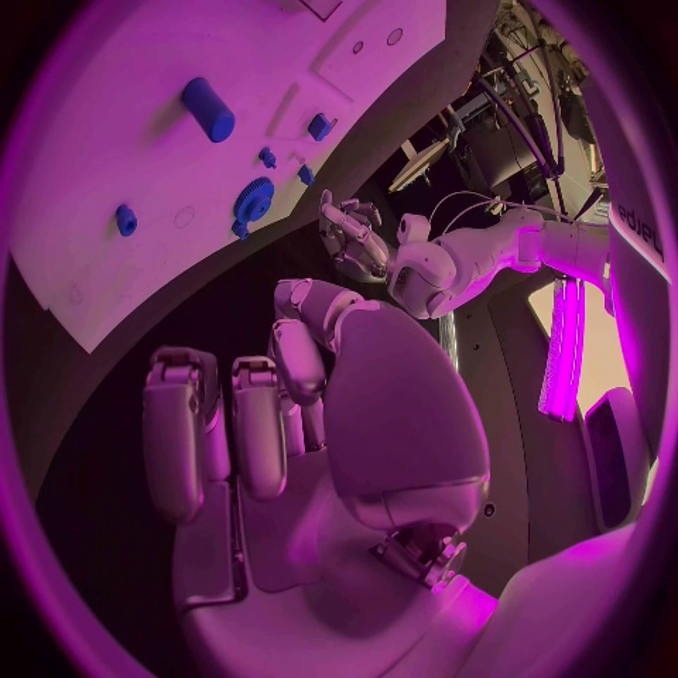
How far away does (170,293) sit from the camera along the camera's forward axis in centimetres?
21.1

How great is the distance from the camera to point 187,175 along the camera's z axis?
10.9cm

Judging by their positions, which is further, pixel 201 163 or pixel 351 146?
pixel 351 146

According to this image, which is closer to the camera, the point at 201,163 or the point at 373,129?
the point at 201,163

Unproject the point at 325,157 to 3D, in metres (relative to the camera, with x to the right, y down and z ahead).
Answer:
(-0.015, -0.257, 0.278)

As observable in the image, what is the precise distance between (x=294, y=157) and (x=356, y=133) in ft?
0.51

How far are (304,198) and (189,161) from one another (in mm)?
314

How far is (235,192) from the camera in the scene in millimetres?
183

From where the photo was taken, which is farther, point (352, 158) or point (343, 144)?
point (352, 158)

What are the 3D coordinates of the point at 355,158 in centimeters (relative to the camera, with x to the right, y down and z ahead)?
(5.2, -35.3, 38.5)

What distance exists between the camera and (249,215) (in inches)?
8.59

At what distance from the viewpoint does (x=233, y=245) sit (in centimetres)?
28.5

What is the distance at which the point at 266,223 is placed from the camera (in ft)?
1.06

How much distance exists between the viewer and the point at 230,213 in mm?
208

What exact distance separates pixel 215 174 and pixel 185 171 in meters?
0.04

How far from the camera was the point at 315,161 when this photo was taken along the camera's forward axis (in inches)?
10.52

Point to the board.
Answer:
(85, 141)

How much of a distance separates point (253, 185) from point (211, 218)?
0.06m
